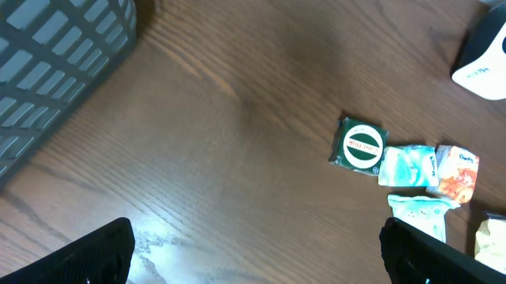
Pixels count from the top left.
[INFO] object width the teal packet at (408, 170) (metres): 0.053
